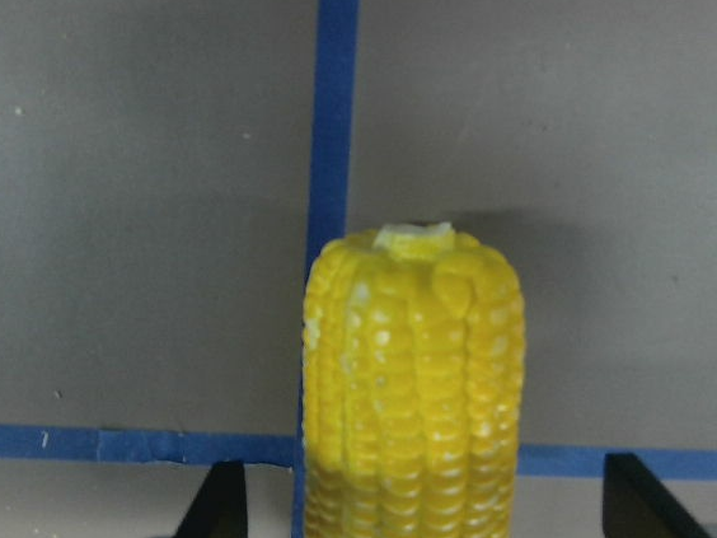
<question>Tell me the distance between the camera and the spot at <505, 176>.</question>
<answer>roughly 15.5 centimetres</answer>
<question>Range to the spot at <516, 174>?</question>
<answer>roughly 15.5 centimetres</answer>
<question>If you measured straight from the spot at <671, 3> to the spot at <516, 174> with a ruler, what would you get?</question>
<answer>roughly 5.9 centimetres</answer>
